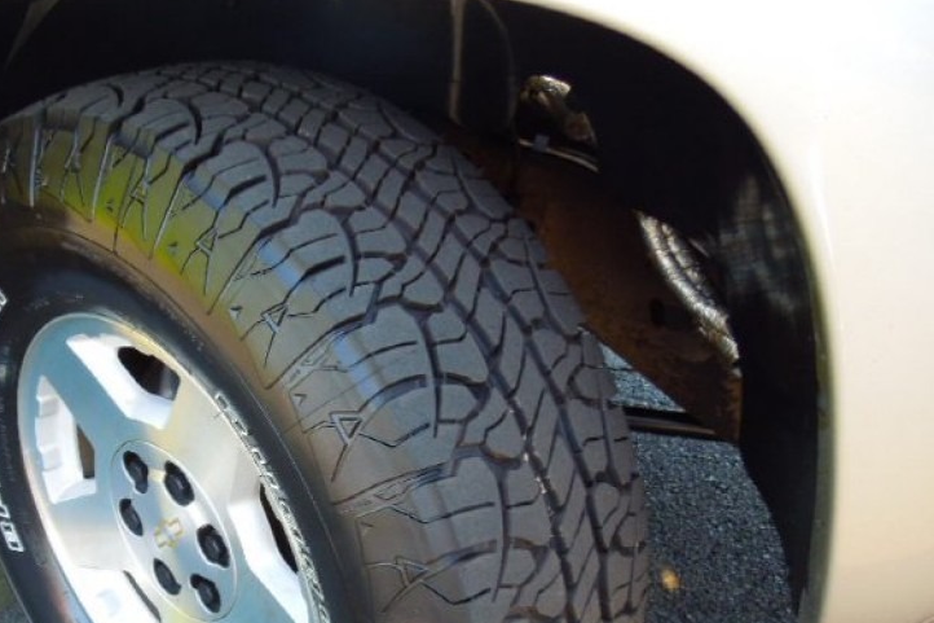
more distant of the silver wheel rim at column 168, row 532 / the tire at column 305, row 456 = The silver wheel rim.
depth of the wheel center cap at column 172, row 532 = 179 cm.
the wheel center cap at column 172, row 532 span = 19 cm.
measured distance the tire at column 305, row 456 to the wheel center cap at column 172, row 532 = 33 cm.
